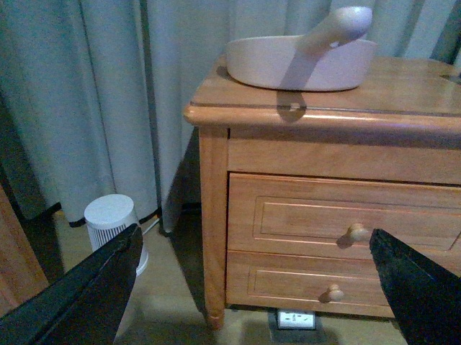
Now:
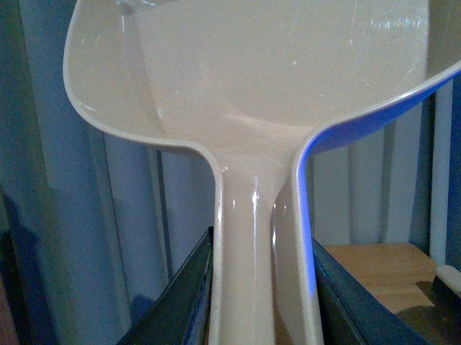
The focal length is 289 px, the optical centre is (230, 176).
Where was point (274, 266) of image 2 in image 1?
moved
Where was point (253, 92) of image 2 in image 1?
out of view
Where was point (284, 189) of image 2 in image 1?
moved
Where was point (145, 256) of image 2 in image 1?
[122, 91]
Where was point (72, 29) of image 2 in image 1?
out of view
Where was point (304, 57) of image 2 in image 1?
out of view
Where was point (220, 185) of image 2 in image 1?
moved
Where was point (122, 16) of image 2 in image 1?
out of view
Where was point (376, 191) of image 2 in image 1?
[393, 40]
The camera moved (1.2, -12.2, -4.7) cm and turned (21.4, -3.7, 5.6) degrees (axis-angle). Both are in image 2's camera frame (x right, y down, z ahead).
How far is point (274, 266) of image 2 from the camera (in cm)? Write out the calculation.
Match in image 1: it moved, so can't triangulate
Depth by eye ≈ 8.8 cm
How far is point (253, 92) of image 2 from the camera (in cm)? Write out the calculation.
Match in image 1: out of view, so can't triangulate
Depth by eye ≈ 17.9 cm
